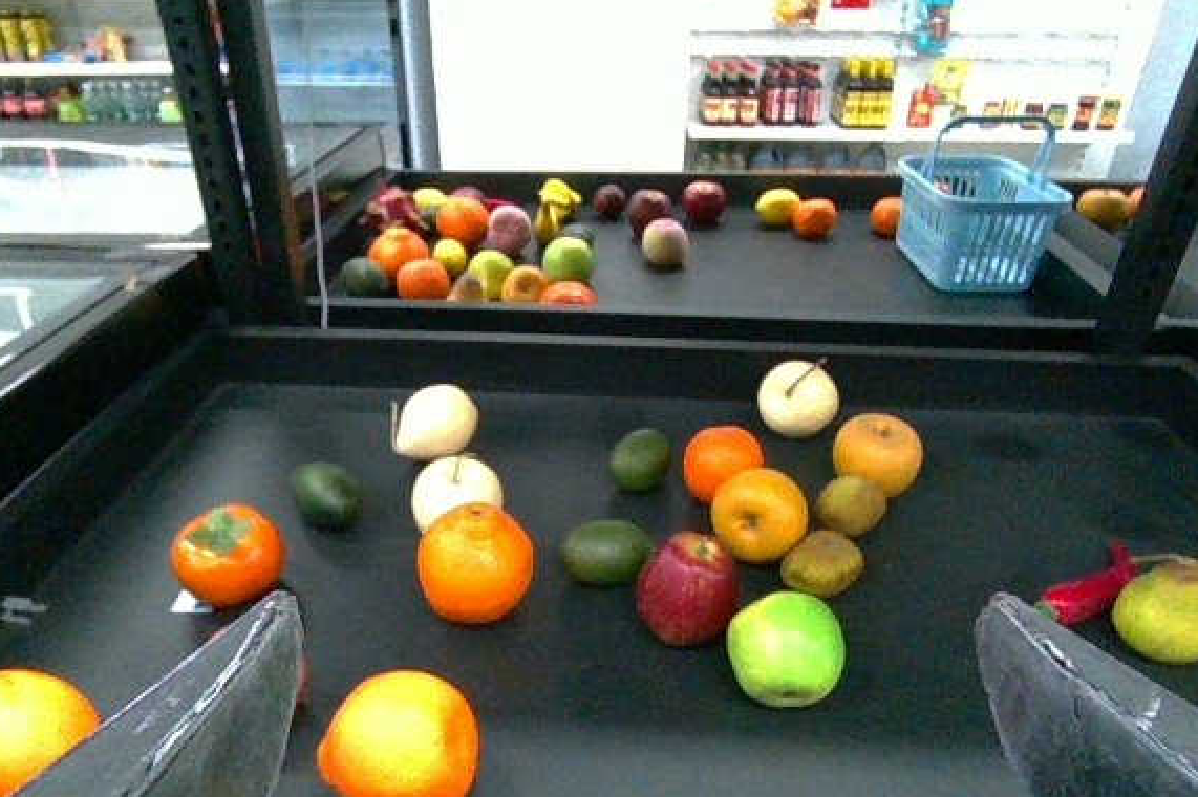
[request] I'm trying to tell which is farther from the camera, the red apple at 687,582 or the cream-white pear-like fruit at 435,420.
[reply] cream-white pear-like fruit
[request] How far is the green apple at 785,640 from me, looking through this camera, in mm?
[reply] 591
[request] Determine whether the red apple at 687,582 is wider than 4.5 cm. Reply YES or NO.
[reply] YES.
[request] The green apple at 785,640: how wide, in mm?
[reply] 83
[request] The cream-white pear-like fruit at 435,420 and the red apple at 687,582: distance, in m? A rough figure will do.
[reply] 0.36
